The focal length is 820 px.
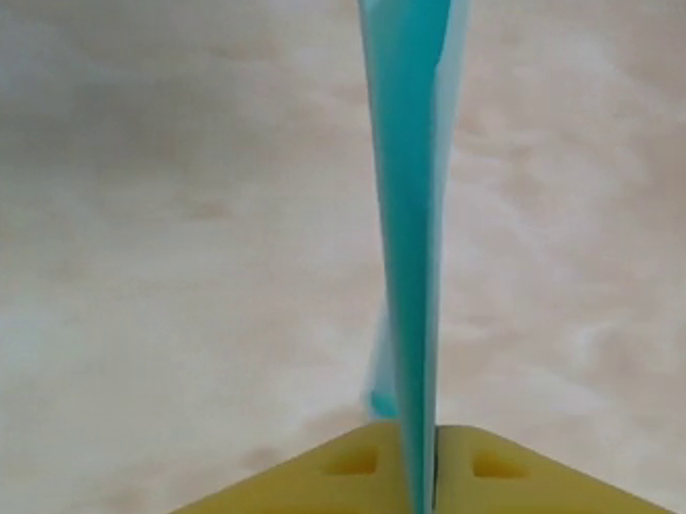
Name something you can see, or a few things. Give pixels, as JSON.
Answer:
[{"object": "paper", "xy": [410, 81]}]

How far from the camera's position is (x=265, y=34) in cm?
22.7

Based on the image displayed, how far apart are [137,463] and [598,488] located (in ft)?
0.533

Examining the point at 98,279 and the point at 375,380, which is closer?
the point at 98,279

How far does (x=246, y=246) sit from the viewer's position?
0.742 ft

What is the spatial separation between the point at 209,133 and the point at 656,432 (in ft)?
0.599

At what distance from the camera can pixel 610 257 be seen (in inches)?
10.77

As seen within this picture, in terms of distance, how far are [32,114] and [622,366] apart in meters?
0.200

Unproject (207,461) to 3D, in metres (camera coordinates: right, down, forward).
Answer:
(-0.035, 0.053, 0.223)

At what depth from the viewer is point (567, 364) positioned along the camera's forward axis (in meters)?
0.266

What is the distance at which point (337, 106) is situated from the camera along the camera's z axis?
0.774 feet

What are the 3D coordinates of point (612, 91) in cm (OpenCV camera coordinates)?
(9.4, -5.8, 27.4)

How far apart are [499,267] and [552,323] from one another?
2.7 centimetres

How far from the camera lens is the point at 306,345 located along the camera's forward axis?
23.3 cm

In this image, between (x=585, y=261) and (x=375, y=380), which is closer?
(x=375, y=380)

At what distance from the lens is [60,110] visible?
208 millimetres

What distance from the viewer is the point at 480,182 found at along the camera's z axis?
0.832 feet

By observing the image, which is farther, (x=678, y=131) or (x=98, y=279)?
(x=678, y=131)
